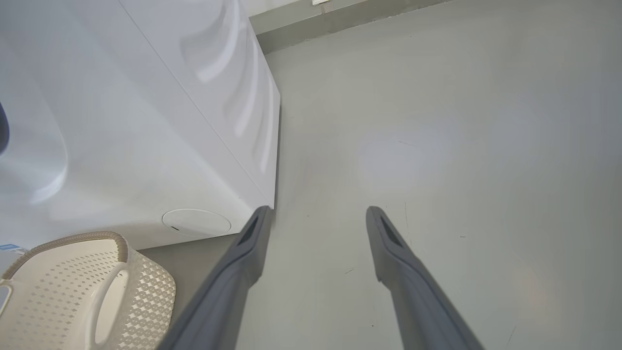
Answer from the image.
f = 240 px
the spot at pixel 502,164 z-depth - 369 mm
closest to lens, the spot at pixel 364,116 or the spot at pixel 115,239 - The spot at pixel 115,239
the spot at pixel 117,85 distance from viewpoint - 186 mm
